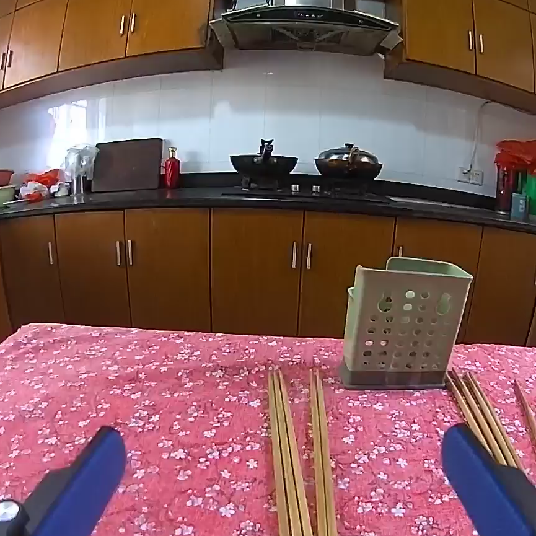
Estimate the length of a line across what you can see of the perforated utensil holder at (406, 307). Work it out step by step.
Physical size ≈ 15.3 cm
Edges: (401, 388), (412, 258)
Apparent size = √((412 - 401)² + (388 - 258)²) = 130 px
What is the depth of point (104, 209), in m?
1.44
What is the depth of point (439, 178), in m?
1.90
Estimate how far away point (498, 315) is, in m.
1.61
